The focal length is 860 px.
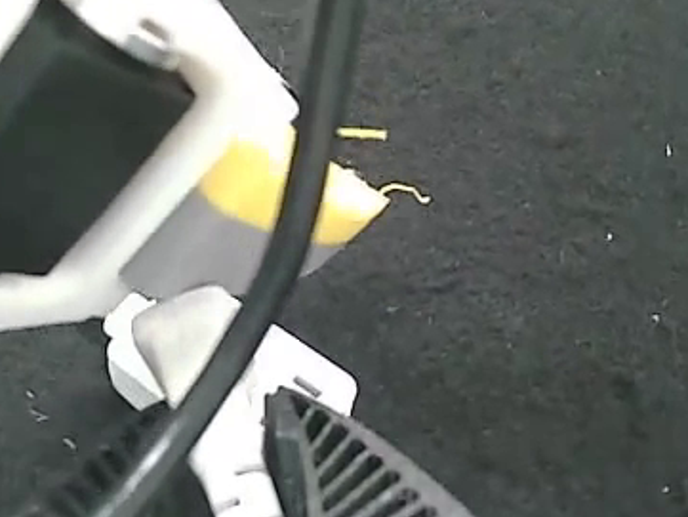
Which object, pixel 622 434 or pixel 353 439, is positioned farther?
pixel 622 434

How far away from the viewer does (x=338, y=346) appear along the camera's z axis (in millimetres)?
210

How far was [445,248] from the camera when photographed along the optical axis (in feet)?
0.765

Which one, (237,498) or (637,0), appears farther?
(637,0)

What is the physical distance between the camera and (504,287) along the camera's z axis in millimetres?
230

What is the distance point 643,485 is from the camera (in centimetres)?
20.6

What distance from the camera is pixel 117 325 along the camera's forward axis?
19.1 cm

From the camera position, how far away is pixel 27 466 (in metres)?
0.180

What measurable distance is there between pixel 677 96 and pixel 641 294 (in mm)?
81

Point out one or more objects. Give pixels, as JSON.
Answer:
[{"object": "thick black cable", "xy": [319, 140]}]

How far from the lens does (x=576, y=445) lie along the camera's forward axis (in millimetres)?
208

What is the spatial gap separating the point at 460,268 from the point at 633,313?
4.7 centimetres

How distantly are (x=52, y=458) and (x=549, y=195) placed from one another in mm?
152

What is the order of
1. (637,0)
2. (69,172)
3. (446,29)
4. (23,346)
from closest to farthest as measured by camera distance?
(69,172)
(23,346)
(446,29)
(637,0)

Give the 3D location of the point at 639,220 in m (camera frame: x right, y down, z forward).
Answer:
(0.083, -0.011, 0.252)

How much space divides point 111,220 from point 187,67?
23mm

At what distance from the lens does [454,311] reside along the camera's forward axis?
8.77 inches

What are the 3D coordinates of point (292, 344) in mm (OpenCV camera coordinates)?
(-11, 19, 187)
